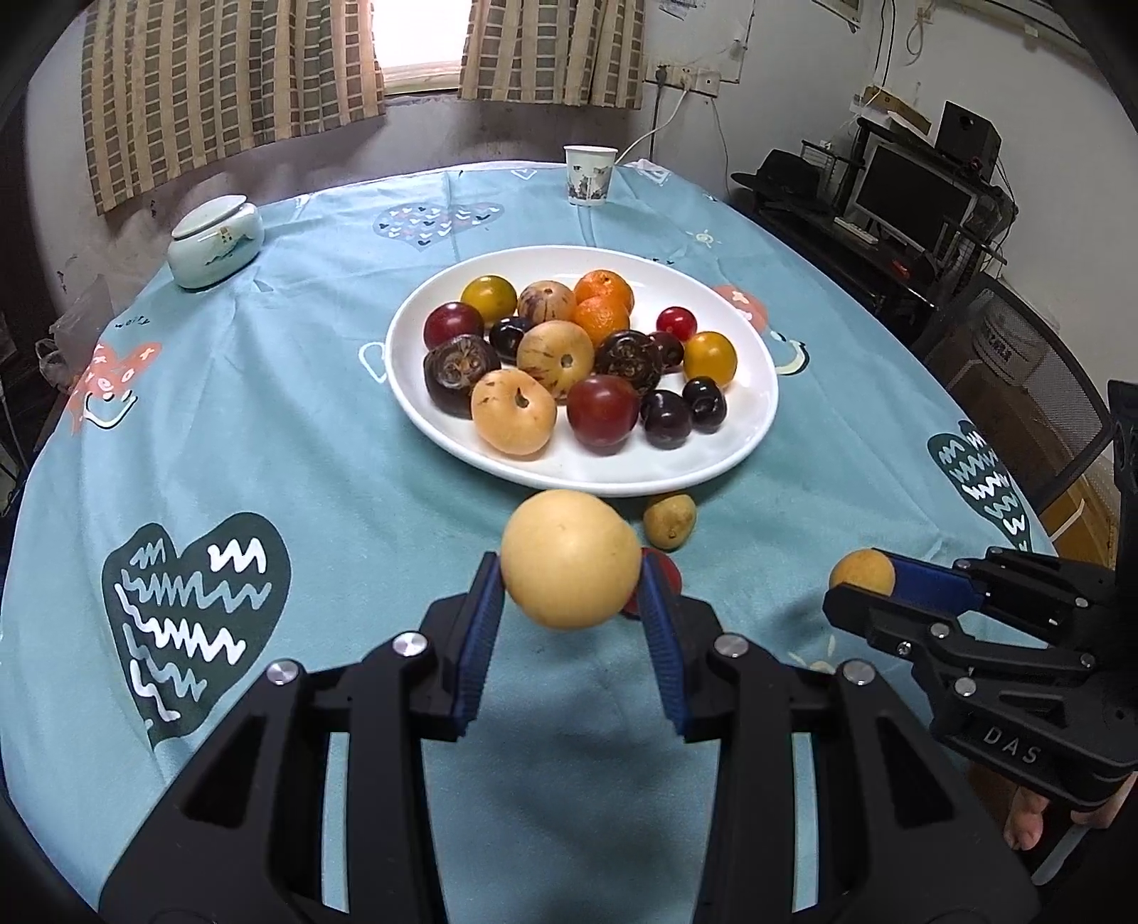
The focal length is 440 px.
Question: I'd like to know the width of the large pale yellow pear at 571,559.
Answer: 37 mm.

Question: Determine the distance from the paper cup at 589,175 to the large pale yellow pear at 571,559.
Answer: 555 mm.

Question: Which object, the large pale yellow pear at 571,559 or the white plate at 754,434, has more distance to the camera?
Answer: The white plate.

